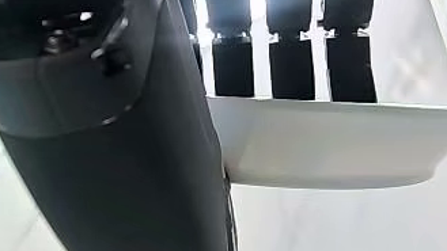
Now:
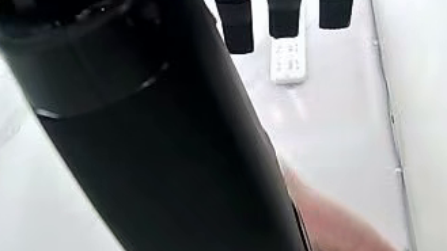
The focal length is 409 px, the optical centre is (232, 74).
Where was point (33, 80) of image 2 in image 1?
on the gripper
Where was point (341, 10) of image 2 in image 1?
moved
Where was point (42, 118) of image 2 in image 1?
on the gripper
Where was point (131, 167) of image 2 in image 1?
on the gripper
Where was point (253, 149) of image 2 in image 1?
on the gripper
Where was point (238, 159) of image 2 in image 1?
on the gripper
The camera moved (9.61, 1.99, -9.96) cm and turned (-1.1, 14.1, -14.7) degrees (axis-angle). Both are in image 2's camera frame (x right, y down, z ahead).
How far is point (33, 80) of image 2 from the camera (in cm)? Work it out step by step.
Same point in image 1: it moves with the camera, so can't triangulate
Depth by eye ≈ 5.3 cm
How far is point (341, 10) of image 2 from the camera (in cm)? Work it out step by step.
Same point in image 1: it moved, so can't triangulate
Depth by eye ≈ 15.7 cm
